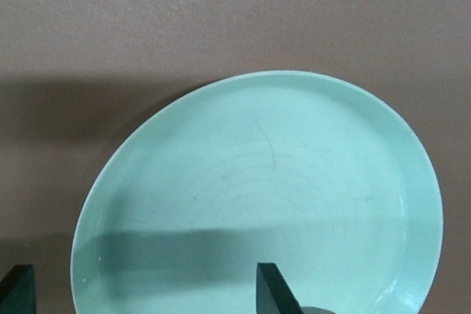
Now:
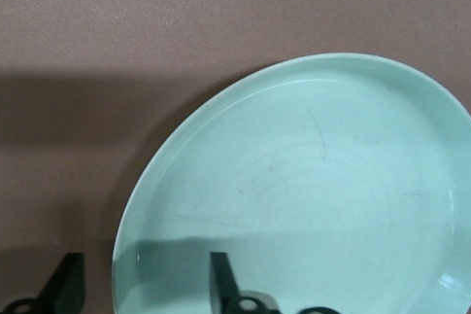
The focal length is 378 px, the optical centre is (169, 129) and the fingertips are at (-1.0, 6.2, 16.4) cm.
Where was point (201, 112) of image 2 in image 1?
[150, 125]
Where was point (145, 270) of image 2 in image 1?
[105, 268]
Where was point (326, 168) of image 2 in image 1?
[277, 176]
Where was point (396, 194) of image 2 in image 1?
[348, 199]
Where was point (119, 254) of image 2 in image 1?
[77, 255]
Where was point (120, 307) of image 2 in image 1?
[80, 300]
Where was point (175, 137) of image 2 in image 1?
[126, 149]
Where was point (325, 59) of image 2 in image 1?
[268, 76]
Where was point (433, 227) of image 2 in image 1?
[386, 231]
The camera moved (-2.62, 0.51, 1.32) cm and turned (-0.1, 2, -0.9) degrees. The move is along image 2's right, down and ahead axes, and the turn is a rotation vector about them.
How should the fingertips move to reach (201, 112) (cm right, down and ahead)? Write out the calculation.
In image 1: (150, 125)
Lens distortion: small
With the camera's turn undone = (150, 125) rotated by (0.1, -2, 0.9) degrees = (137, 124)
Shift in x = 137 - 201 = -64 px
Pixels from centre = 137 - 169 = -32 px
Depth = (focal length · move right - pixels from centre · move ahead) / shift = (378 · (-2.62) - (-32) · 1.32) / (-64) = (-990.36 - (-42.24)) / (-64) = -948.12 / (-64) = 14.8 cm
Right of the camera = (x - centre x) · depth / focal length = (201 - 169) · 14.8 / 378 = 1.3 cm
Down from the camera = (y - centre y) · depth / focal length = (112 - 129) · 14.8 / 378 = -0.7 cm
From the fingertips = (right, down, depth) - fingertips = (1.3, -0.7, 14.8) - (-1.0, 6.2, 16.4) = (2.3, -6.9, -1.6) cm
Between the fingers? no
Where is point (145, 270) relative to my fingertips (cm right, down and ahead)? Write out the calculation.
In image 1: (105, 268)
Lens distortion: small
With the camera's turn undone = (105, 268) rotated by (0.1, -2, 0.9) degrees = (89, 267)
Shift in x = 89 - 145 = -56 px
Pixels from centre = 89 - 169 = -80 px
Depth = (focal length · move right - pixels from centre · move ahead) / shift = (378 · (-2.62) - (-80) · 1.32) / (-56) = (-990.36 - (-105.6)) / (-56) = -884.76 / (-56) = 15.8 cm
Right of the camera = (x - centre x) · depth / focal length = (145 - 169) · 15.8 / 378 = -1.0 cm
Down from the camera = (y - centre y) · depth / focal length = (270 - 129) · 15.8 / 378 = 5.9 cm
From the fingertips = (right, down, depth) - fingertips = (-1.0, 5.9, 15.8) - (-1.0, 6.2, 16.4) = (0.0, -0.3, -0.6) cm
Between the fingers? yes
